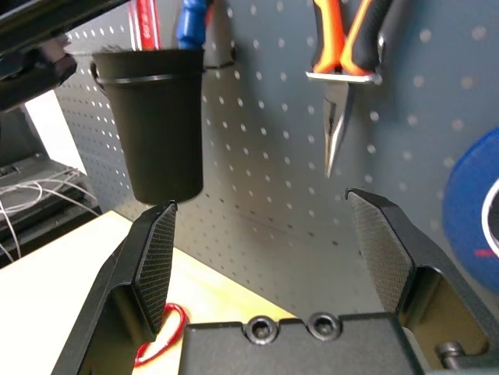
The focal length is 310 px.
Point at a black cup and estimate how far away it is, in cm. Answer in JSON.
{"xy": [160, 117], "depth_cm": 23.0}
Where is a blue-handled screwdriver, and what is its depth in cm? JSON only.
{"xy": [193, 18], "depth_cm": 23.4}
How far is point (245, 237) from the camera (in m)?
0.386
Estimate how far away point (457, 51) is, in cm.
18.1
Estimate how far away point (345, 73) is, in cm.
20.2
